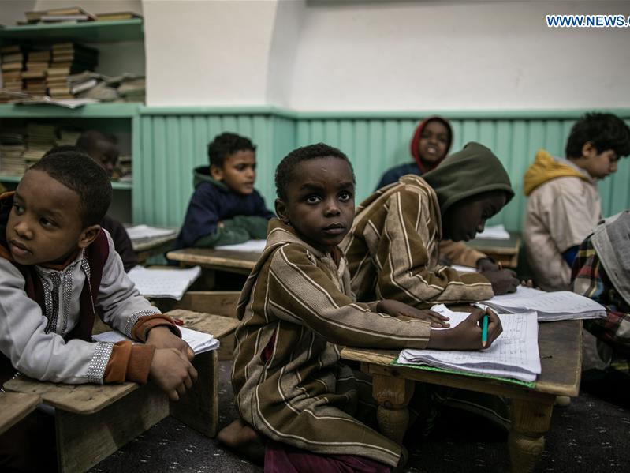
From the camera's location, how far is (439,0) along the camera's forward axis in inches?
154

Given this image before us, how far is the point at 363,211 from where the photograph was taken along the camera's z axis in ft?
6.73

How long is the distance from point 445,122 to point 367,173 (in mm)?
672

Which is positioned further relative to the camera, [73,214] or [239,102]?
[239,102]

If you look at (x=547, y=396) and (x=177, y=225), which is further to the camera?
(x=177, y=225)

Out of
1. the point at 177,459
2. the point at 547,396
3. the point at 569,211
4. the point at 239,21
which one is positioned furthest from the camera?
the point at 239,21

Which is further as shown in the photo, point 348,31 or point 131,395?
point 348,31

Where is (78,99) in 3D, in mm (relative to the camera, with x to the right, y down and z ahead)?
(-1800, -1044, 4260)

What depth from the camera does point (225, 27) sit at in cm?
381

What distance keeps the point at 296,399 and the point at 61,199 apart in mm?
789

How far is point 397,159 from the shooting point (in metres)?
4.02

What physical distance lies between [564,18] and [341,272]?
2969 millimetres

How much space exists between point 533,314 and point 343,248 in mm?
704

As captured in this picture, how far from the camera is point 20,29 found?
13.9ft

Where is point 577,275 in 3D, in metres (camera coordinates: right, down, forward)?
(1.02, 0.15, 2.18)

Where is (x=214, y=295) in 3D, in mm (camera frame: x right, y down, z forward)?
(-469, 275, 2602)

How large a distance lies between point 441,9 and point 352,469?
342 cm

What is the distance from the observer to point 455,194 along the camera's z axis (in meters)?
2.03

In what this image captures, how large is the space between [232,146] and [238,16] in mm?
1131

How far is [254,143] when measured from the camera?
3878mm

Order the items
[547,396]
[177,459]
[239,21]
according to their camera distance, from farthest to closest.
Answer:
[239,21], [177,459], [547,396]

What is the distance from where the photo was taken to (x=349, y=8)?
410cm

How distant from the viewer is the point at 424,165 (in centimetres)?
381
